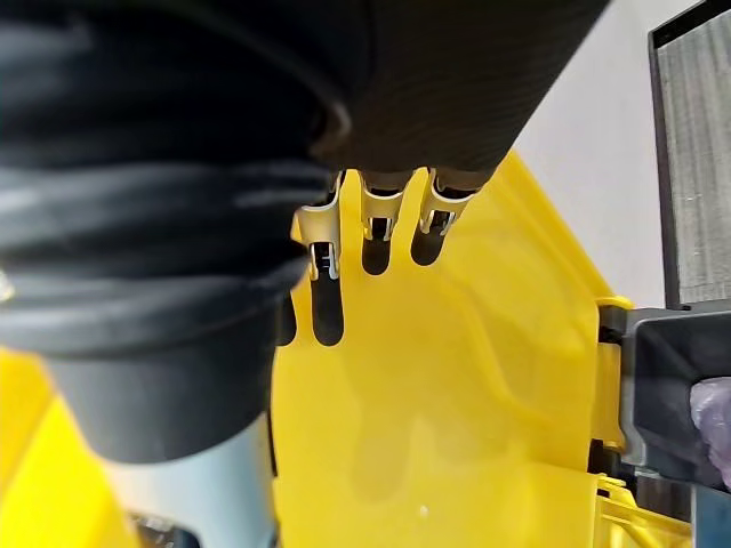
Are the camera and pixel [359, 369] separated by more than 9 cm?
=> Yes.
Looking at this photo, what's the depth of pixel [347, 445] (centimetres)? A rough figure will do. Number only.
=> 19
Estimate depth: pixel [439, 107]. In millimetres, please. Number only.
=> 62
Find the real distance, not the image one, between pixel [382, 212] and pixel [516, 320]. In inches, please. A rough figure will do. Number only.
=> 7
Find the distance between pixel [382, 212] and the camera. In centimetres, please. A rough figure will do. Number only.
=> 14
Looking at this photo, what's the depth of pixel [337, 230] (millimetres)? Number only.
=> 136
